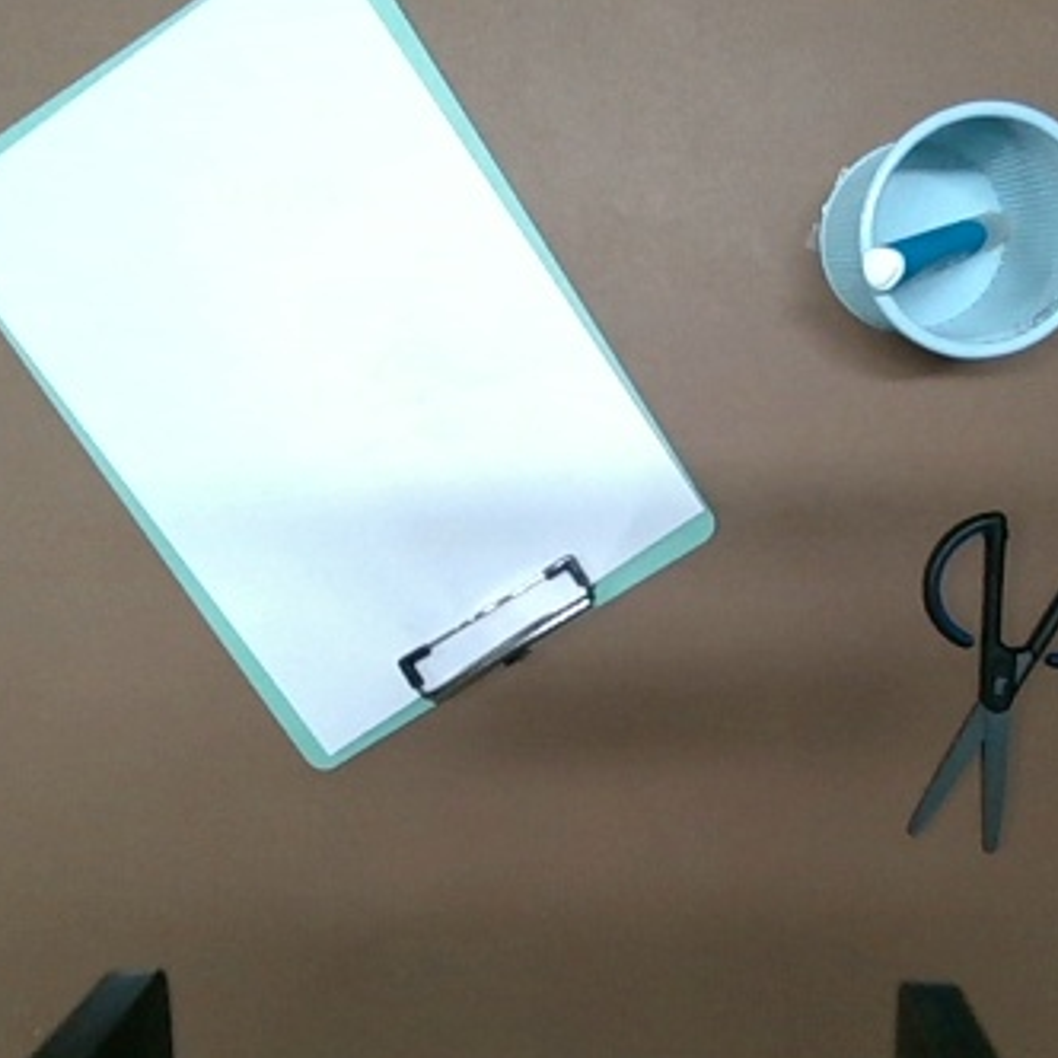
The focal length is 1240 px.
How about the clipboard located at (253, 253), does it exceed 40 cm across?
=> no
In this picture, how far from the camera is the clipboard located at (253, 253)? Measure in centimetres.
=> 53.1 cm
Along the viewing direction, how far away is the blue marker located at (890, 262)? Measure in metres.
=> 0.434 m
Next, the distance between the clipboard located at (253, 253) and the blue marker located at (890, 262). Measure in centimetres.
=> 27.4 cm
